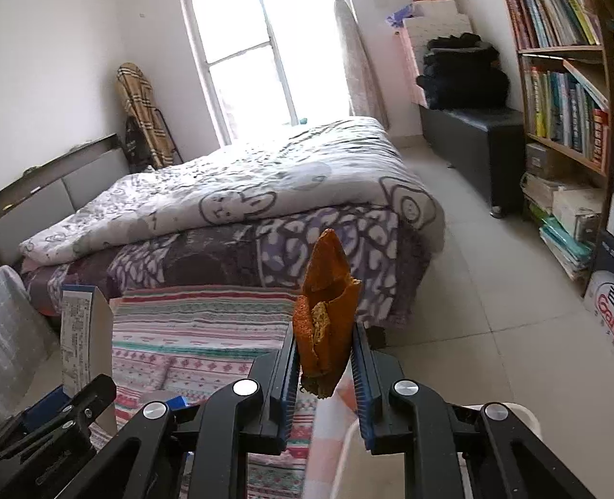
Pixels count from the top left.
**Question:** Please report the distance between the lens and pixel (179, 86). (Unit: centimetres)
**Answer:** It's about 238 centimetres away.

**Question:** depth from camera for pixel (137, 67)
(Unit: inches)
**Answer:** 87 inches or so.

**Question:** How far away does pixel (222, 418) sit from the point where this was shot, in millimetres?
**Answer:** 63 millimetres or so.

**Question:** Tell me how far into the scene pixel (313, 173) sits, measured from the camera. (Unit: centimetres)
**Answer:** That's 66 centimetres.

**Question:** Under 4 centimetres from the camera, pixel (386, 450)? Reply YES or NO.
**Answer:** NO

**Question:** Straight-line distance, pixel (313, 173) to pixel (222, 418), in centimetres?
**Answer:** 63 centimetres

